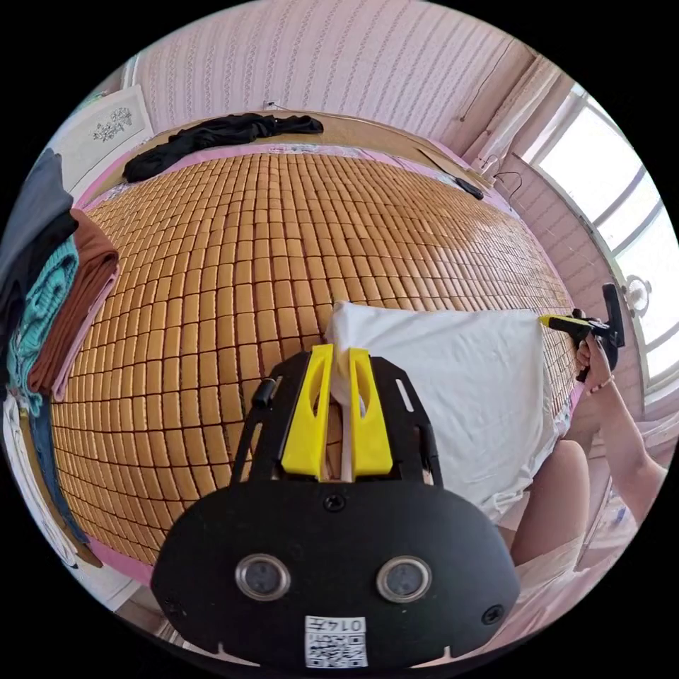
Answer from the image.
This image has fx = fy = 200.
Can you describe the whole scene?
A bed with a tan tiled mat fills most of the view, with a stack of clothes along the left side and a dark garment at the far edge. Two grippers with yellow tips are at the corners of a white cloth item, and the one on the right is held by a person whose arm and leg are visible. The walls are pinkish with a striped pattern, and bright light comes through a window on the right.

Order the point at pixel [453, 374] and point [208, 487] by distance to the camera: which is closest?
point [208, 487]

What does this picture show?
A fisheye view shows a black gripper with yellow fingers holding a white cloth item over a bed covered with a tan tiled mat, while a person's hand holds another gripper at the cloth's other corner.

